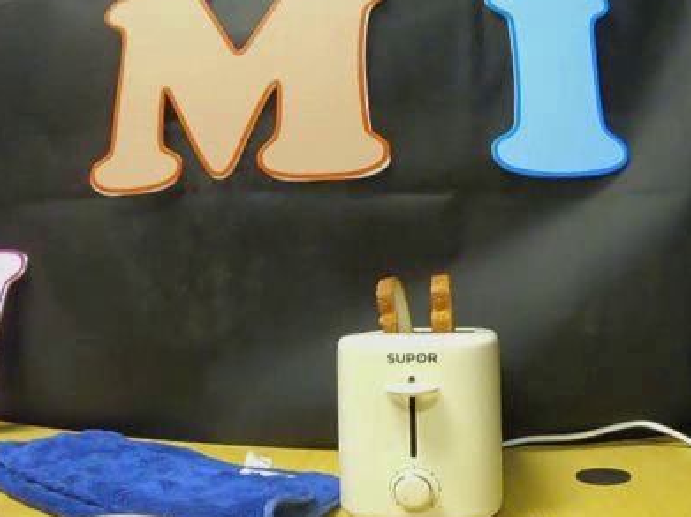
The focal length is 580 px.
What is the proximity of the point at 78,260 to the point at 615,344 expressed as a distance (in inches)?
28.23

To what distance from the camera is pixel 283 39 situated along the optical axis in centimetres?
71.1

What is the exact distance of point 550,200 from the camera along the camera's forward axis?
2.143 feet

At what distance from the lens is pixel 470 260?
0.675 m

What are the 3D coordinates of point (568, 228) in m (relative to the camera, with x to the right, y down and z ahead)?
(0.264, -0.044, 0.641)

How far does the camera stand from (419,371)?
0.407 metres

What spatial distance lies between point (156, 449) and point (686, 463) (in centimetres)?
57.7

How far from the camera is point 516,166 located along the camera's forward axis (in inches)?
25.93

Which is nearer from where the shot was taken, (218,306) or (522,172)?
(522,172)

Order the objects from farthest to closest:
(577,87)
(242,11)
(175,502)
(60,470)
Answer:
(242,11) > (577,87) > (60,470) > (175,502)

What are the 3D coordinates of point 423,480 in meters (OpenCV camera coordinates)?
(0.053, 0.186, 0.387)

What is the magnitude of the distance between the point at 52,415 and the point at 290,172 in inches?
21.40

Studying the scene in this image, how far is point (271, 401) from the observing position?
71.6cm

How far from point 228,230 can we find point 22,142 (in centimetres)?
38.8

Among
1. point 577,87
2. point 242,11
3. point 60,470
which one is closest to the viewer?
point 60,470

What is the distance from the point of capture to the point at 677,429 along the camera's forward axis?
582 millimetres

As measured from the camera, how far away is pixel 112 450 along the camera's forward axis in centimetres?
53.8

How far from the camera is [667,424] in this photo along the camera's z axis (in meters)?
0.586

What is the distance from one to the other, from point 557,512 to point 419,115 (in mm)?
533

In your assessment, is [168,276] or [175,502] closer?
[175,502]

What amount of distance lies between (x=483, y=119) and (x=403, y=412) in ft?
1.452

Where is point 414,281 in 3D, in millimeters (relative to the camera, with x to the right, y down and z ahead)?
(83, 31, 684)
